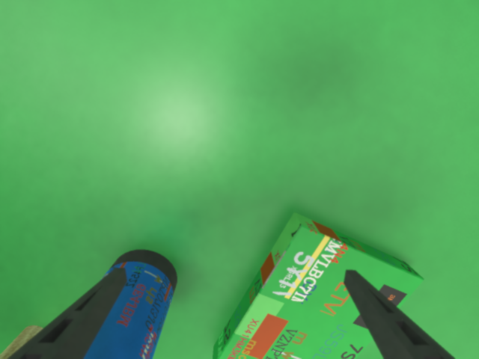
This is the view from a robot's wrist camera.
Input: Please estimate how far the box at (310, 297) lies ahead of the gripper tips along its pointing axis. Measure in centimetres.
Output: 4.7 cm.
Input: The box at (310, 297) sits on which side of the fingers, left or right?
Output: It's right for the box at (310, 297).
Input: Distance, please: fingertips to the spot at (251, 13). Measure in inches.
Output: Around 5.6 in to the spot at (251, 13).
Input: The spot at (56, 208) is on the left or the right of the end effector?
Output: From what I can see, left.
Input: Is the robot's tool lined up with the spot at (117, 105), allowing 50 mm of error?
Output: no
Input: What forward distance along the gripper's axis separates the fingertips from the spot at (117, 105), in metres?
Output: Around 0.066 m to go.
